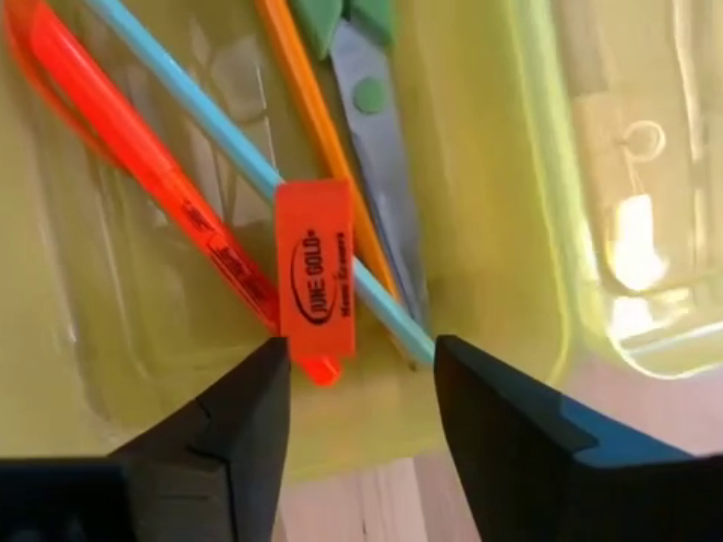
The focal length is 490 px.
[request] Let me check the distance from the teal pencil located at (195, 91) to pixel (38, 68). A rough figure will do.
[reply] 4 cm.
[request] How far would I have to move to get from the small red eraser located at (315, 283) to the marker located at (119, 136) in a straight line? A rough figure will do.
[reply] 7 cm.
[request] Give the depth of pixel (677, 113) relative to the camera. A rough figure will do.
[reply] 17 cm.
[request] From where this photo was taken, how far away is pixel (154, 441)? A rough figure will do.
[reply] 6 cm.
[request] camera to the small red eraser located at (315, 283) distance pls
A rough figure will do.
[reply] 12 cm.
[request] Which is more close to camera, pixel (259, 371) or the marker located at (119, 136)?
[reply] Pixel (259, 371).
